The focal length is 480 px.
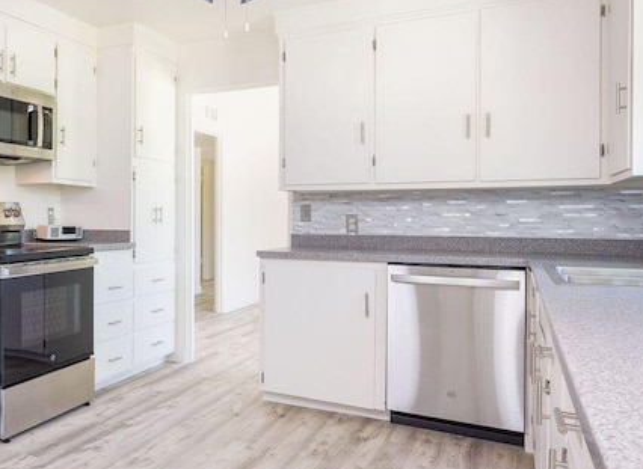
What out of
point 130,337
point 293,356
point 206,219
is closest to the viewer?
point 293,356

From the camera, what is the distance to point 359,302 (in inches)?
102

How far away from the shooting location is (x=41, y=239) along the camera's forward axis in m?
3.32

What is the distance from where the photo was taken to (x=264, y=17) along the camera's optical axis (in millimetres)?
3059

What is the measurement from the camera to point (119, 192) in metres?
3.38

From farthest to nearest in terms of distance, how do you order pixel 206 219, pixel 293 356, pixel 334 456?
1. pixel 206 219
2. pixel 293 356
3. pixel 334 456

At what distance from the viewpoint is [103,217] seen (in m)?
3.46

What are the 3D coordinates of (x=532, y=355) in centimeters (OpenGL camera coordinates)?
(91, -52, -207)

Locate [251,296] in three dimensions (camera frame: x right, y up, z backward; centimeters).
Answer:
(-81, -71, -577)

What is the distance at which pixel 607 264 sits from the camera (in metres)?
2.07

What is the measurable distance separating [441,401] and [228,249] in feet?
10.8

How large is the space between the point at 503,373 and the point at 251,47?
268 cm

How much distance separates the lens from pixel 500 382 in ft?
7.51

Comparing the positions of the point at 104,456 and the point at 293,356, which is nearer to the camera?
the point at 104,456

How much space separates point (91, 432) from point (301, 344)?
1.13m

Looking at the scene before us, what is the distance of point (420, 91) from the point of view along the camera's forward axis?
261cm

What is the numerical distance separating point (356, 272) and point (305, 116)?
1.03 m

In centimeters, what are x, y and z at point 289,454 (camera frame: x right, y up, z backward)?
(-14, -100, -230)

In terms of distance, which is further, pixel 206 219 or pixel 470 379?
pixel 206 219

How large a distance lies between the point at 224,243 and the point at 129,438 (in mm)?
2812

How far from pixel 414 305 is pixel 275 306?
0.82 m

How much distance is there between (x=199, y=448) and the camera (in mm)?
2369
